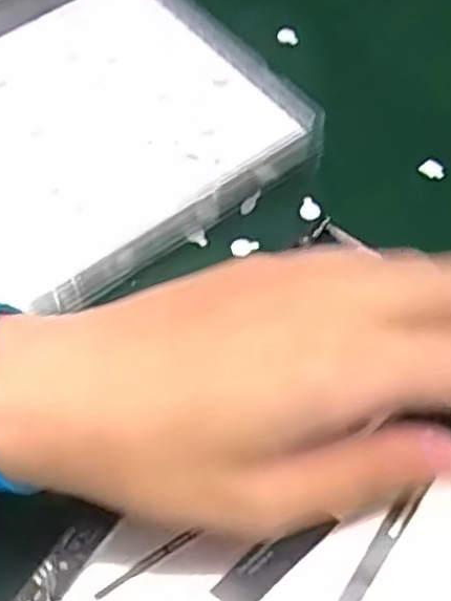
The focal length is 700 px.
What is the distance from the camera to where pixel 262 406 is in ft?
0.579

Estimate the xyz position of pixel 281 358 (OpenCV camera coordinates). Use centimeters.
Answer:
(1.4, 1.5, 18.1)

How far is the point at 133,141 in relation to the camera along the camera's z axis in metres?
0.329

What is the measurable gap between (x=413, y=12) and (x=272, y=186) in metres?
0.204

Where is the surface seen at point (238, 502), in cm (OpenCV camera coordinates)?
(0.3, 5.4, 18.6)

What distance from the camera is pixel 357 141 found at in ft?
1.657

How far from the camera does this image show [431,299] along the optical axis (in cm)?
19.1

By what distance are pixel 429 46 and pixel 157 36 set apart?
20.5 cm

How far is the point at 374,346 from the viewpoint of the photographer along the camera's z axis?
0.593ft

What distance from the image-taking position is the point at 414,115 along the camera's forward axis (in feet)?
1.673

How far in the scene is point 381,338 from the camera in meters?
0.182

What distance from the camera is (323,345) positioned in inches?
7.14

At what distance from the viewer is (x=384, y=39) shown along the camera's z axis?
1.518ft

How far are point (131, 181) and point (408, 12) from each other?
0.804ft

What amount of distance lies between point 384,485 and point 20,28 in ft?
0.996

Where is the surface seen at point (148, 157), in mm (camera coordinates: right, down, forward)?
(-37, -66, 328)
